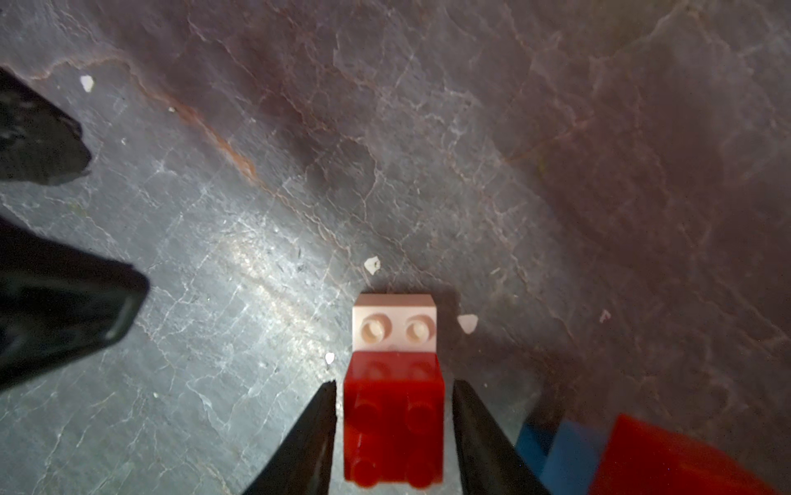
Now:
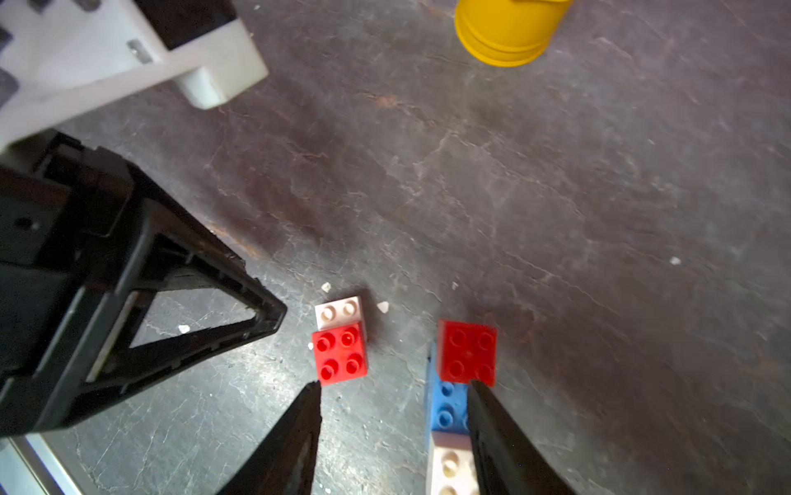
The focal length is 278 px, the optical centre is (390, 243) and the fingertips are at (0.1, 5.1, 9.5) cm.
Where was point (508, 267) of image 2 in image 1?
[711, 306]
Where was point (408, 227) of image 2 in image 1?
[546, 188]
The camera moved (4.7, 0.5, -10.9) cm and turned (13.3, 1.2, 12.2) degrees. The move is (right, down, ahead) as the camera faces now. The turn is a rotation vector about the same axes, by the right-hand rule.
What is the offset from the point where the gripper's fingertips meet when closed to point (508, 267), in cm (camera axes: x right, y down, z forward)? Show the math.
Match in image 1: (711, 306)
Lens distortion: small
Corrected for the turn = (711, 306) rotated by (-13.3, -1.2, -12.2) degrees = (727, 302)
Parallax in x = 727 - 508 = 219 px
Pixels from centre = 727 - 390 = 337 px
Depth = (focal length * move right - pixels from centre * move ahead) / parallax = (278 * 4.7 - 337 * (-10.9)) / 219 = (1306.6 - (-3673.3)) / 219 = 4979.9 / 219 = 22.7 cm
Right of the camera: about 9.6 cm
Down from the camera: about 1.8 cm
From the fingertips = (right, down, depth) - fingertips = (9.6, 1.8, 22.7) - (0.1, 5.1, 9.5) = (9.5, -3.3, 13.2) cm
Between the fingers? no
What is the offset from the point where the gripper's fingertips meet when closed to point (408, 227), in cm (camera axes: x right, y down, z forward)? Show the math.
Match in image 1: (546, 188)
Lens distortion: small
Corrected for the turn = (546, 188) rotated by (-13.3, -1.2, -12.2) degrees = (526, 223)
Parallax in x = 526 - 408 = 118 px
Pixels from centre = 526 - 390 = 136 px
Depth = (focal length * move right - pixels from centre * move ahead) / parallax = (278 * 4.7 - 136 * (-10.9)) / 118 = (1306.6 - (-1482.4)) / 118 = 2789 / 118 = 23.6 cm
Right of the camera: about 1.5 cm
Down from the camera: about -1.2 cm
From the fingertips = (right, down, depth) - fingertips = (1.5, -1.2, 23.6) - (0.1, 5.1, 9.5) = (1.4, -6.3, 14.1) cm
Between the fingers? no
